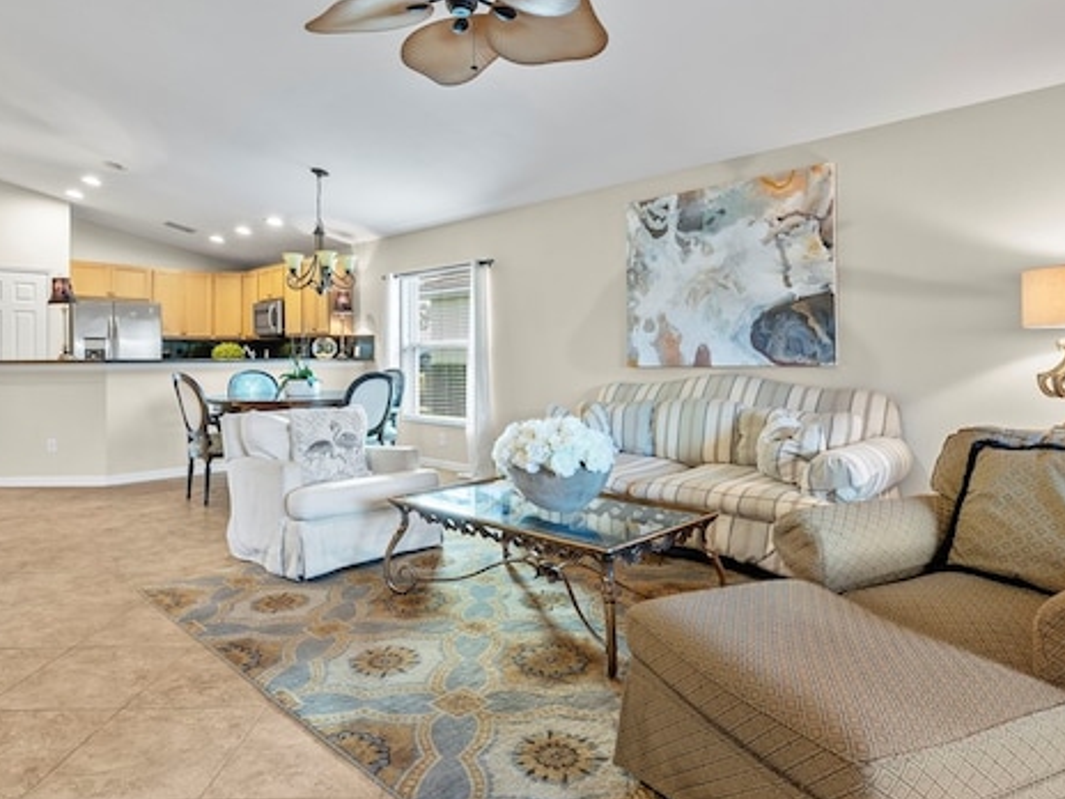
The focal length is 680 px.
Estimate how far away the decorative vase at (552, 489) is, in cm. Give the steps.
Opposite edges: (507, 478), (607, 482)
Real size ≈ 37.8 cm
Size in the image = √((607 - 507)² + (482 - 478)²) = 100 px
Distance from the camera = focal length × real size / size in the image = 680 × 37.8 / 100 = 257.0 cm
